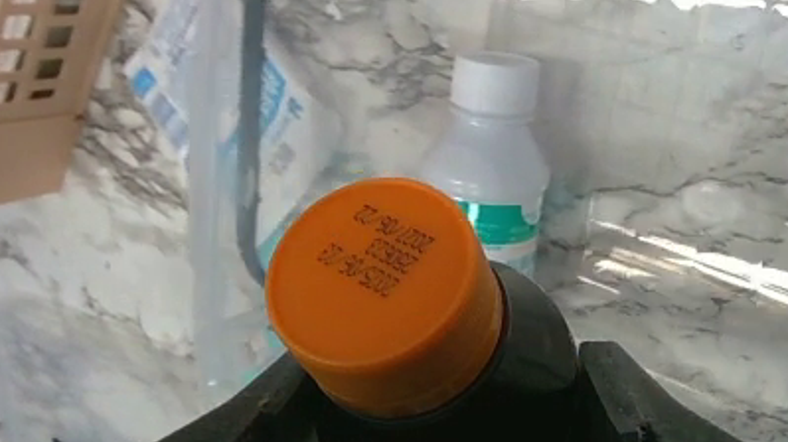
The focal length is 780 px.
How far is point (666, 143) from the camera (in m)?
0.264
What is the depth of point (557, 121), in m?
0.282
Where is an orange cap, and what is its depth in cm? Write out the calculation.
Position in the image: (382, 287)
Opposite edges: (330, 194), (436, 406)
Apparent size = √((436 - 330)² + (406 - 194)²) = 237 px
Real size ≈ 3.2 cm
Depth = focal length × real size / apparent size = 780 × 3.2 / 237 = 10.5 cm
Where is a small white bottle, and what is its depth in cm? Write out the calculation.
Position in the image: (482, 162)
Opposite edges: (431, 150), (548, 169)
Apparent size = √((548 - 431)² + (169 - 150)²) = 119 px
Real size ≈ 4.0 cm
Depth = focal length × real size / apparent size = 780 × 4.0 / 119 = 26.2 cm
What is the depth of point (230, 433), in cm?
9.6
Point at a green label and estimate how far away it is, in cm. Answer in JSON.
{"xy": [500, 223], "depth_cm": 25.9}
